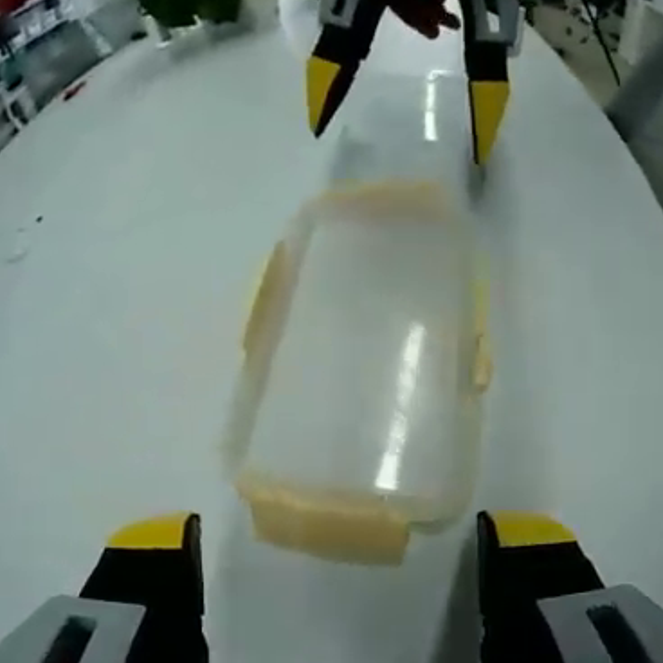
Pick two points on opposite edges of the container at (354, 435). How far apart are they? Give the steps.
True size ≈ 12.0 cm
Edges: (243, 350), (485, 386)
Size in pixels = √((485 − 243)² + (386 − 350)²) = 245 px
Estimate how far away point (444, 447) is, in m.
0.156
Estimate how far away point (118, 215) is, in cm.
28.0
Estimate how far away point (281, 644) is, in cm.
12.2
